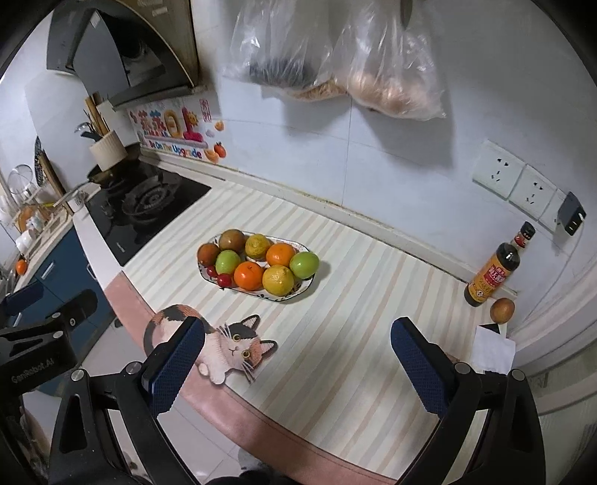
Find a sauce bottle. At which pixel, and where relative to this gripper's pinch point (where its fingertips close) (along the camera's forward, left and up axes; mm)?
(492, 274), offset (224, -409, -8)

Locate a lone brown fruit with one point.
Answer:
[502, 309]

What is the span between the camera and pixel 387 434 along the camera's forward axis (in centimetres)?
29.1

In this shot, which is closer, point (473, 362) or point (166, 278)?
point (473, 362)

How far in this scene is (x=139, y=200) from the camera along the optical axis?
2.289 ft

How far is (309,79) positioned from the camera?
0.314 metres

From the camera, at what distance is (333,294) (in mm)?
480

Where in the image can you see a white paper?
[492, 353]

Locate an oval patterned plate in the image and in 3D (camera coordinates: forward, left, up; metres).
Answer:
[299,287], at (0.478, -0.006, -0.071)

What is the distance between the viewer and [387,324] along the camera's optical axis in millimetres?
431

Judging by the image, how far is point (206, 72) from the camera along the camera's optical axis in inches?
18.45

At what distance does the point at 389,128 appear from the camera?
36.7cm

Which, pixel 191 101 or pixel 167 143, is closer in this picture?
pixel 191 101

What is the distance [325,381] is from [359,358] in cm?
7.7

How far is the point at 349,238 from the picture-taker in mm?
575

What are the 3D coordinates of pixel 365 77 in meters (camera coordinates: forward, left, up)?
(0.235, -0.092, 0.237)

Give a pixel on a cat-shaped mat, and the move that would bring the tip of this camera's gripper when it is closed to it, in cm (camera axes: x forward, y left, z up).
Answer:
(223,344), offset (28.6, 14.5, -14.4)

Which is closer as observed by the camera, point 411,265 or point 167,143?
point 411,265

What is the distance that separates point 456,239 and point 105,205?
3.926 ft

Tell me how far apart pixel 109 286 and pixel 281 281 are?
0.515 metres

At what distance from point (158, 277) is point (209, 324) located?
21.0cm

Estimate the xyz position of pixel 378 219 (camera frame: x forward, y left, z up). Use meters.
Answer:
(0.543, -0.203, 0.084)
